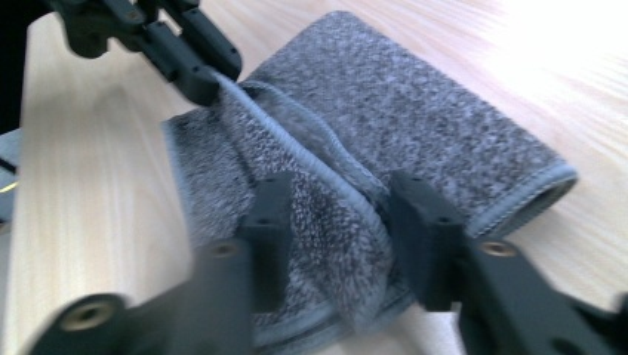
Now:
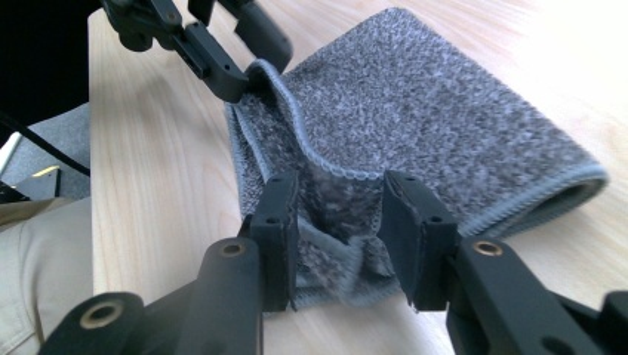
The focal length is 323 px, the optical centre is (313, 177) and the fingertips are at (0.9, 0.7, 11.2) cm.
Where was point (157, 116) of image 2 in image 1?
[92, 136]
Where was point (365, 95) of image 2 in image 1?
[316, 109]
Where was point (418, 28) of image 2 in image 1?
[363, 32]
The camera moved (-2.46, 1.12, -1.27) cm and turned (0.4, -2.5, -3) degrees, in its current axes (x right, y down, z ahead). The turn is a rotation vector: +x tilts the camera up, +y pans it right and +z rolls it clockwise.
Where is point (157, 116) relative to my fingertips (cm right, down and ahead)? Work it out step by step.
Match in image 1: (92, 136)
Lens distortion: small
With the camera's turn undone = (92, 136) rotated by (-0.4, 2.5, 3) degrees = (115, 129)
Parallax in x = 115 - 157 = -42 px
Pixels from centre = 115 - 313 = -198 px
Depth = (focal length × move right - pixels from centre × move ahead) / parallax = (323 × (-2.46) - (-198) × (-1.27)) / (-42) = (-794.58 - 251.46) / (-42) = -1046.04 / (-42) = 24.9 cm
Right of the camera = (x - centre x) × depth / focal length = (157 - 313) × 24.9 / 323 = -12.0 cm
Down from the camera = (y - centre y) × depth / focal length = (116 - 177) × 24.9 / 323 = -4.7 cm
From the fingertips = (right, down, depth) - fingertips = (-12.0, -4.7, 24.9) - (0.9, 0.7, 11.2) = (-12.9, -5.4, 13.7) cm
Is that point where the fingertips would close? no
